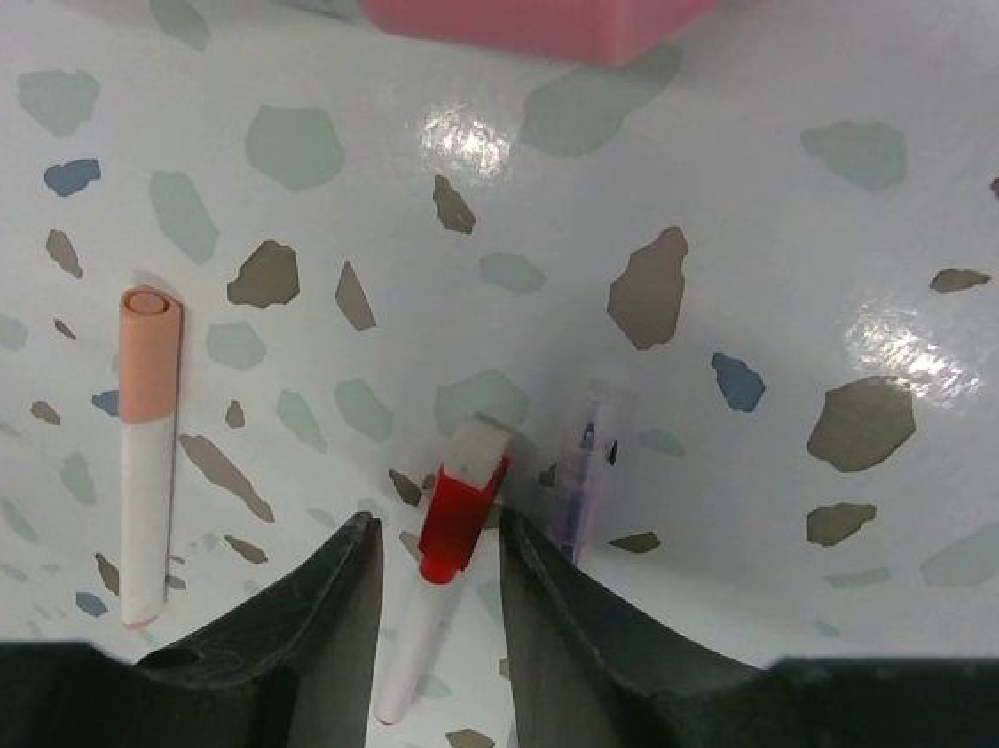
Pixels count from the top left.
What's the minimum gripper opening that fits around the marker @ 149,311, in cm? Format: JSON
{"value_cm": 1.2}
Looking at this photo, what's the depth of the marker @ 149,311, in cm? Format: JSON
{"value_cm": 14.6}
